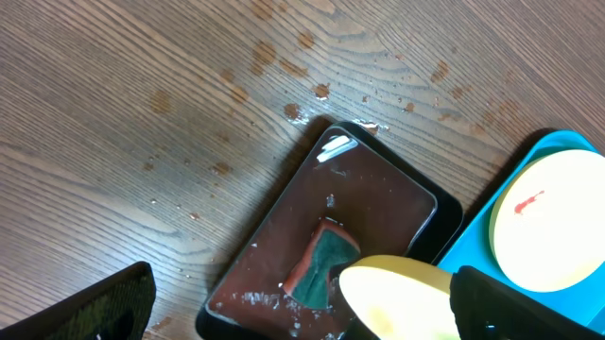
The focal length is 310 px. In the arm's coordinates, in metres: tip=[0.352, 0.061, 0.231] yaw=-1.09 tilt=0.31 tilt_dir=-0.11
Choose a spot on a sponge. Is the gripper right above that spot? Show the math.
Sponge: pixel (321, 264)
Spot straight below the gripper: (263, 158)
Gap right in the picture ≈ 0.058 m
Gap up in the picture ≈ -0.113 m
Picture right, in the arm's axes = (cos(yaw), sin(yaw)) = (cos(-1.09), sin(-1.09)) = (0.462, -0.887)
Picture up, in the arm's axes = (-sin(yaw), cos(yaw)) = (0.887, 0.462)
Move = gap right × picture right + gap up × picture up = 0.058 × (0.462, -0.887) + (-0.113) × (0.887, 0.462) = (-0.073, -0.104) m
Target = tip + move = (0.352, 0.061) + (-0.073, -0.104) = (0.279, -0.043) m
Length of the move = √((-0.073)² + (-0.104)²) = 0.127 m
Lined up (within 0.02 m)? 0.127 ≥ 0.02, so no
